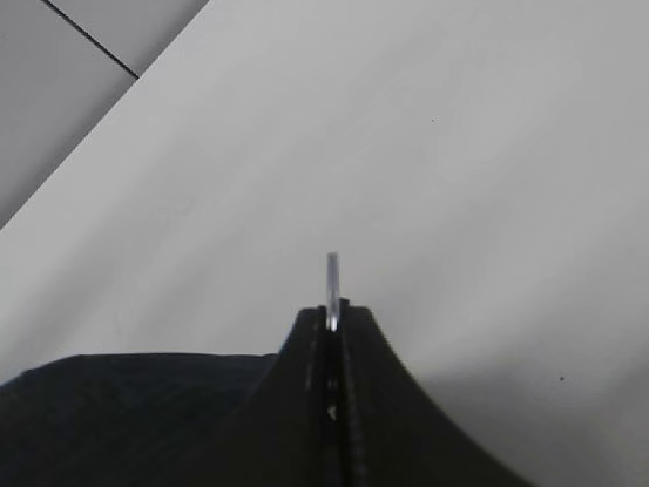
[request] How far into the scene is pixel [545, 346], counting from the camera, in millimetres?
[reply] 262
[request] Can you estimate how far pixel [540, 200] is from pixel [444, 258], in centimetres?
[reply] 5.9
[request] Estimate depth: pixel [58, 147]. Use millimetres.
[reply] 704
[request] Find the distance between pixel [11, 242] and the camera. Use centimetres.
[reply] 68.7
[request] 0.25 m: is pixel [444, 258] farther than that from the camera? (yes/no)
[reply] Yes.
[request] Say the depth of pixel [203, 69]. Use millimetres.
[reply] 614
